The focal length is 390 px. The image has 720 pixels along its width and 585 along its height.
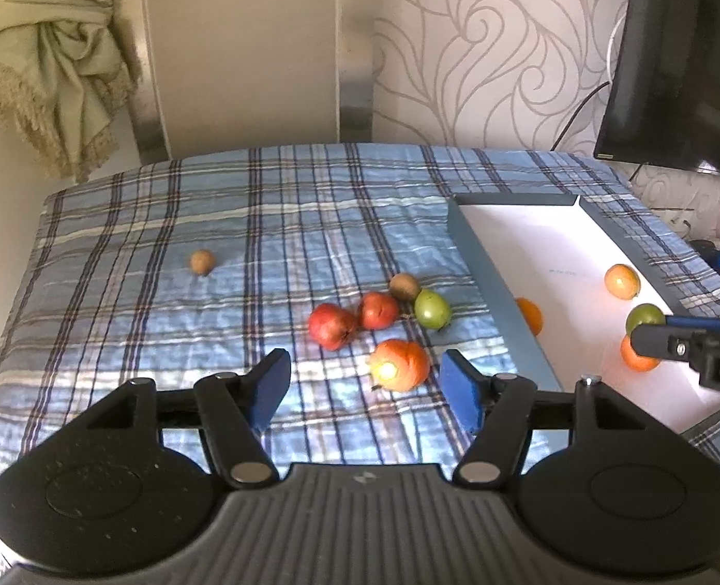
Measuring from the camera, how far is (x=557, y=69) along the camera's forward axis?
1.878ft

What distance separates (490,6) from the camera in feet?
1.599

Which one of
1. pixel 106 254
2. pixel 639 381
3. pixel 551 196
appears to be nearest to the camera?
pixel 639 381

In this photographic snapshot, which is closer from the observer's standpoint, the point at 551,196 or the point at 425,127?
the point at 551,196

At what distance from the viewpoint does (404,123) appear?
63.3cm

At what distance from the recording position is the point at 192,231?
39.4 centimetres

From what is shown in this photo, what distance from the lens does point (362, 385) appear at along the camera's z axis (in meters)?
0.268

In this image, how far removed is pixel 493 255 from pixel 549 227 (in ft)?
0.323

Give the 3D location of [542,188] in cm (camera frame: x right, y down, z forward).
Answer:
(25.6, -14.3, 48.6)

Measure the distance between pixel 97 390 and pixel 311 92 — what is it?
49.0cm

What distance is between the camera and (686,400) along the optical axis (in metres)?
0.228

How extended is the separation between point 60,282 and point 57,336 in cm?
8.5

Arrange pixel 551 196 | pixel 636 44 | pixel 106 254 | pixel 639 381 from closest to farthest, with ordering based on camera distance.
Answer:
1. pixel 639 381
2. pixel 106 254
3. pixel 551 196
4. pixel 636 44

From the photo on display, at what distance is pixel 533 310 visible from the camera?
0.275 meters

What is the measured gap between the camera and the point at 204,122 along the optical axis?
53.0cm

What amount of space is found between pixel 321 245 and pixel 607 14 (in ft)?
2.355

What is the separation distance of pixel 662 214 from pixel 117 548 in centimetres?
126.0

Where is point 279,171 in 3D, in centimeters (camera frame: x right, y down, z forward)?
(-10.1, -14.9, 45.7)

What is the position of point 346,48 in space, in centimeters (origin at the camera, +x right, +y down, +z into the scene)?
(-2.0, -34.9, 47.8)

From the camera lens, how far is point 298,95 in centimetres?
52.6

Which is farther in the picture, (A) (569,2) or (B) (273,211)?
(A) (569,2)

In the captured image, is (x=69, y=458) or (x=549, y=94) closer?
(x=69, y=458)

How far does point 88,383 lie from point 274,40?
0.494m
